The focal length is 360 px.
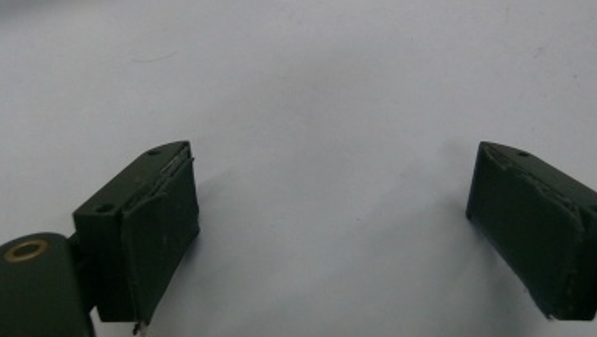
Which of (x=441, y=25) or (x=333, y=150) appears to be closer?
(x=333, y=150)

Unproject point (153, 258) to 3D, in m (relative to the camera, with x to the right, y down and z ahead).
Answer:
(-0.028, 0.018, 0.071)

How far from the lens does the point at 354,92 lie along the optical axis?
0.12 metres

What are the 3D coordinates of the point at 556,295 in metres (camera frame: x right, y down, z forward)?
(0.049, 0.024, 0.066)

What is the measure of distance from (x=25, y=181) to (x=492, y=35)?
0.17 meters

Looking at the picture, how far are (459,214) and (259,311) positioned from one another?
0.06m

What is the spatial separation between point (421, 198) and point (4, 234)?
4.80 inches

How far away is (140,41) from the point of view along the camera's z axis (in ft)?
0.45

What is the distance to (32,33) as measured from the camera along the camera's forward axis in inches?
5.47

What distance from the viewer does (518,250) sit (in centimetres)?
7.6

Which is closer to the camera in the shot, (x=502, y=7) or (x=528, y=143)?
(x=528, y=143)

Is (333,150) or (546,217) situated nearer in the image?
(546,217)

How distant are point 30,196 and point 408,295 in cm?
11.4

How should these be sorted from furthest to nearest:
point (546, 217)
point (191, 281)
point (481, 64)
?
point (481, 64), point (191, 281), point (546, 217)

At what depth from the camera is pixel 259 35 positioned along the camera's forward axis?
137 millimetres

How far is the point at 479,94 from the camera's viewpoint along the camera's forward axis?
0.12m

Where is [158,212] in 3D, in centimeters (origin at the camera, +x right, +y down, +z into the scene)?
(-2.8, 0.9, 7.3)

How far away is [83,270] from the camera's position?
0.203ft

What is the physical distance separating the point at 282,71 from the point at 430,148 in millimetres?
58

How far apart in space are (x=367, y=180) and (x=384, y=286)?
32 mm

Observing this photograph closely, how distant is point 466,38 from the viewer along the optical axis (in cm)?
13.4

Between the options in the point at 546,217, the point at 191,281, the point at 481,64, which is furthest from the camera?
the point at 481,64

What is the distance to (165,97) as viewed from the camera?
0.409 ft
